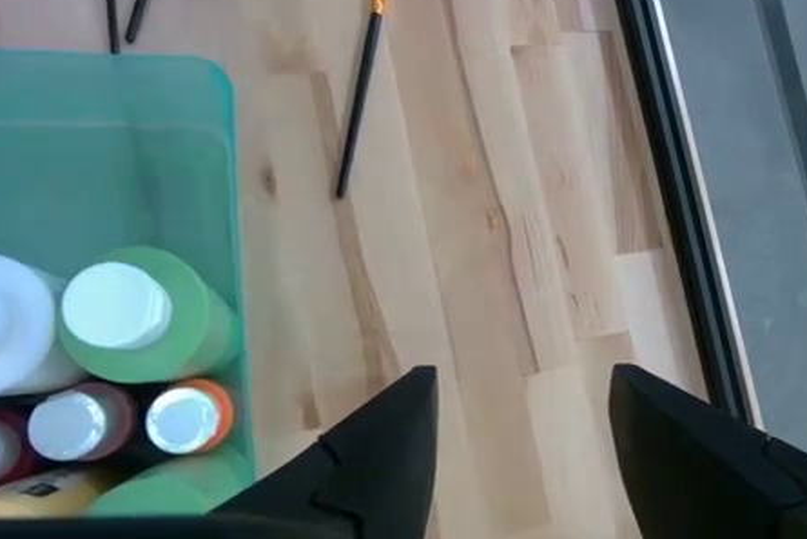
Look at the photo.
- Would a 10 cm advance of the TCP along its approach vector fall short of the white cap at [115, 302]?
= No.
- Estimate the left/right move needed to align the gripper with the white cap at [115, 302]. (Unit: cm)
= 12.6 to the left
